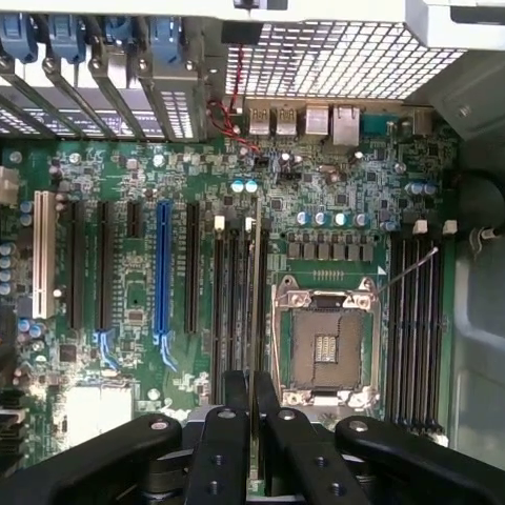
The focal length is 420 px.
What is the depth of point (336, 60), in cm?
20.2
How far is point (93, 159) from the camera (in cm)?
29.1
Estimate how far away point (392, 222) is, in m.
0.286
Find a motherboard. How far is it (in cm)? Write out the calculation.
Pixel: (166, 267)
Edges: (1, 304), (451, 269)
Apparent size = sqrt((451 - 1)**2 + (304 - 269)**2) = 451 px
Actual size ~ 32.0 cm
Depth = focal length * actual size / apparent size = 420 * 32.0 / 451 = 29.8 cm
